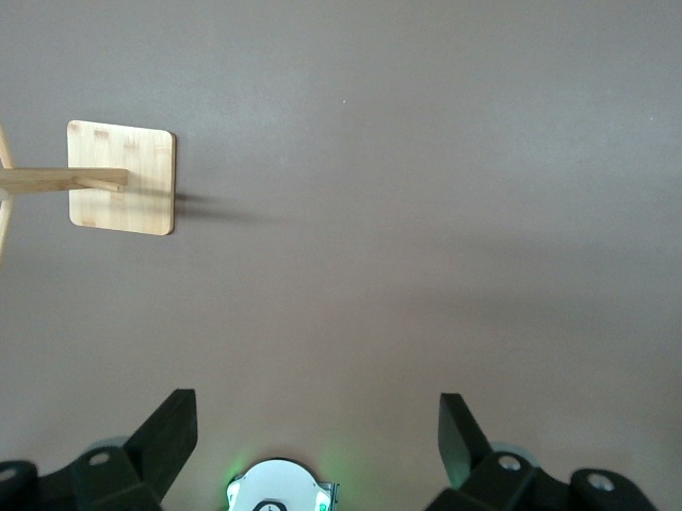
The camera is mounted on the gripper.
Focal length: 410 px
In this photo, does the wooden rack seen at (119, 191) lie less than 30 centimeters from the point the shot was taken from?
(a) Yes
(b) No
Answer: b
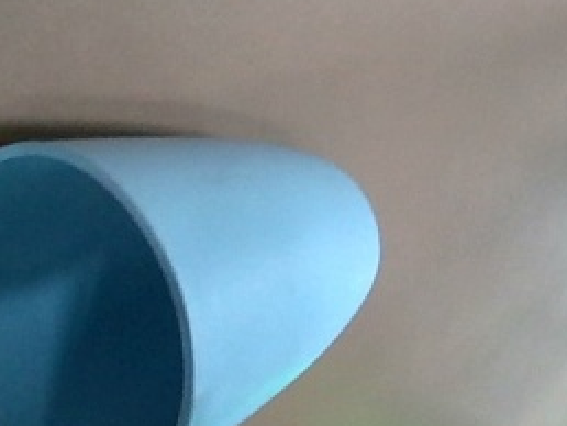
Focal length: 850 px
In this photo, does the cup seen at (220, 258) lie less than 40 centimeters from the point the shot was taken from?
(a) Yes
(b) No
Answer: a
